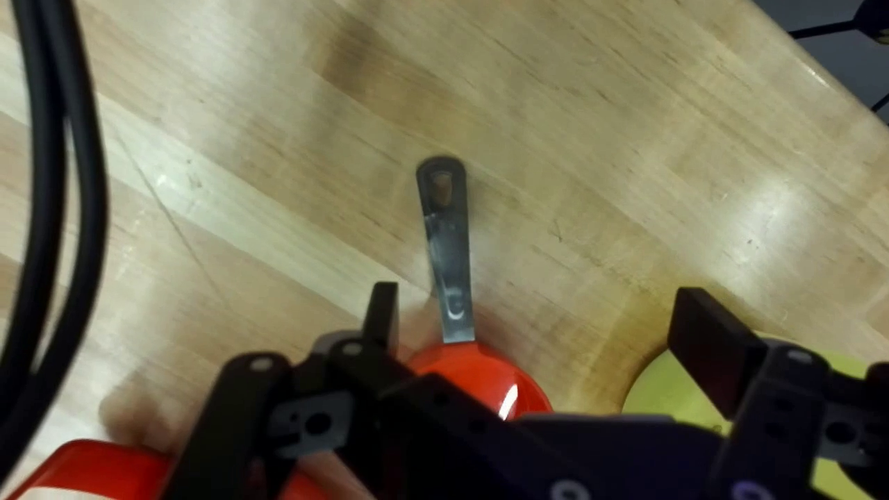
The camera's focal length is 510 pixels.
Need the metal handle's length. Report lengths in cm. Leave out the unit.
7.6
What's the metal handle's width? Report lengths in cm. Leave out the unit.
1.6
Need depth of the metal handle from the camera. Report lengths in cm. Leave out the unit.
21.2
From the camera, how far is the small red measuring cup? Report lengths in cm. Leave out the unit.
20.3
